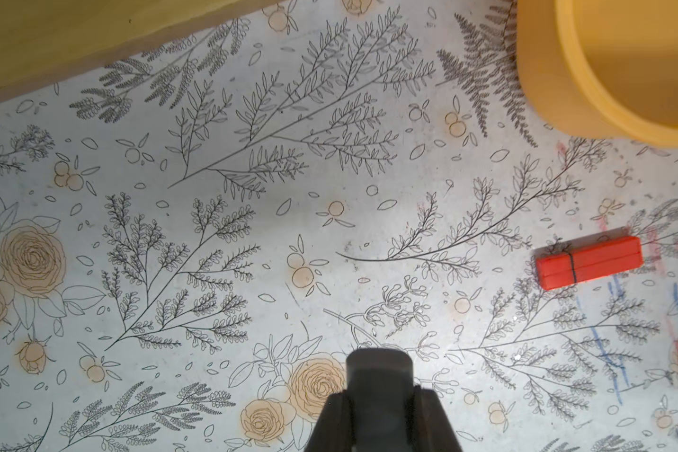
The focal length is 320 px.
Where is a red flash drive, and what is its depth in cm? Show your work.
Pixel: (615, 256)
Edges: (538, 276), (641, 249)
Span in pixels = √((641 − 538)² + (276 − 249)²) = 106 px
True span ≈ 5.6 cm
Distance from the camera = focal length × true span ÷ span in pixels = 320 × 5.6 ÷ 106 = 16.9 cm
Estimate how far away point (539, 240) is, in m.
0.181
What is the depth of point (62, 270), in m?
0.184
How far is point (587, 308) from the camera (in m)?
0.185
